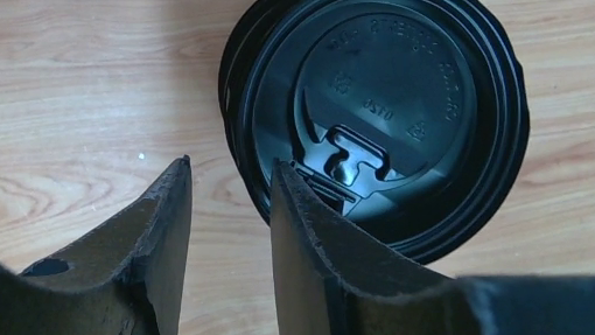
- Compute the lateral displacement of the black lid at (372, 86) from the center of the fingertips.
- From here, 0.05 metres to the right.
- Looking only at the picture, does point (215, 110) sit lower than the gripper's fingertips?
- Nope.
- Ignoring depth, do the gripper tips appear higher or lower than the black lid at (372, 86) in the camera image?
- The gripper tips are lower in the camera image.
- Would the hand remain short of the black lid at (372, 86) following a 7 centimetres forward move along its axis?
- nope
